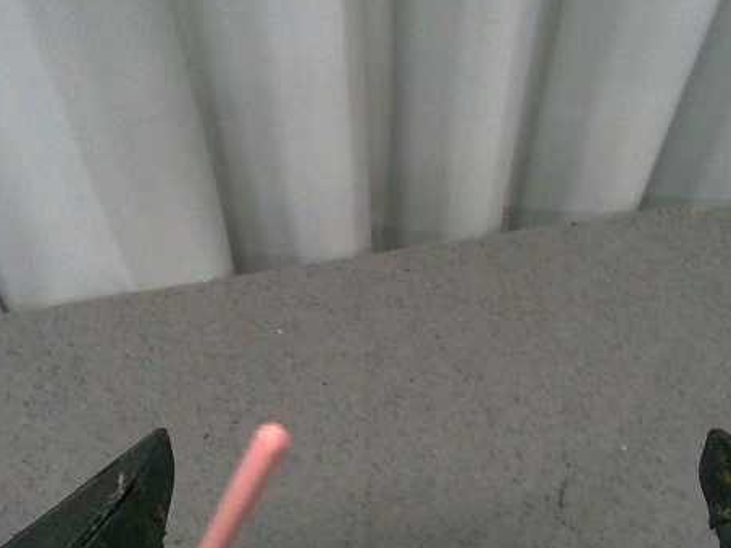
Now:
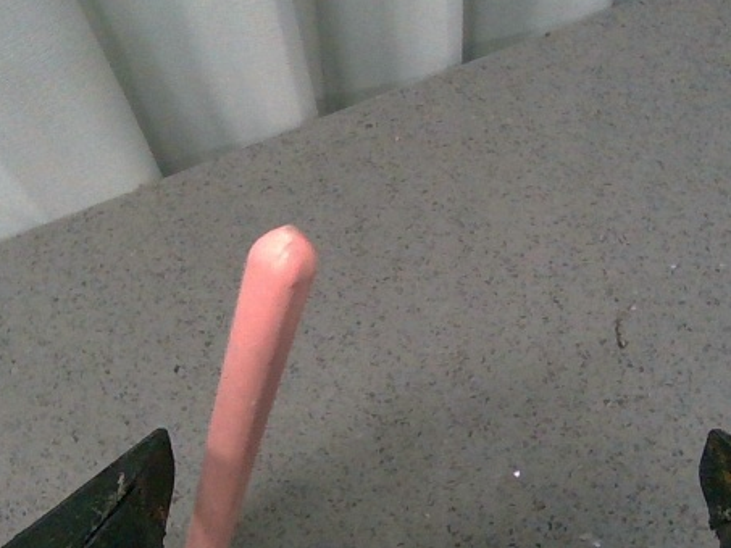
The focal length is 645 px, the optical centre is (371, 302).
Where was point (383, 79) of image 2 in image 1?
[431, 228]
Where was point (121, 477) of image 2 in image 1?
on the gripper
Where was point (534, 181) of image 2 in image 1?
[529, 348]
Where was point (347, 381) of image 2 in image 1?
[335, 480]
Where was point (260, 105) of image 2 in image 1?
[325, 234]
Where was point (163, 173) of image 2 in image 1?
[235, 271]
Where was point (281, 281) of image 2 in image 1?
[271, 455]
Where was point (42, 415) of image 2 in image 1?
[95, 448]
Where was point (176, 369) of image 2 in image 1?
[205, 437]
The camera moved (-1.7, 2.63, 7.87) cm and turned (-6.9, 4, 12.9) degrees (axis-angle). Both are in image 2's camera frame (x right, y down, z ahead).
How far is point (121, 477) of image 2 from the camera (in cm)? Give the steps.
Same point in image 1: it moves with the camera, so can't triangulate
Depth: about 8.5 cm
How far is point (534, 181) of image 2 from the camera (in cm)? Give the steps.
Same point in image 1: (529, 348)
Lens distortion: small
With the camera's turn undone = (529, 348) rotated by (6.9, -4, -12.9) degrees = (480, 240)
Parallax in y = 240 - 181 = 59 px
Pixels from centre = 240 - 302 = -62 px
Depth = (focal length * move down - pixels from centre * move ahead) / parallax = (645 * 2.63 - (-62) * 7.87) / 59 = (1696.35 - (-487.94)) / 59 = 2184.29 / 59 = 37.0 cm
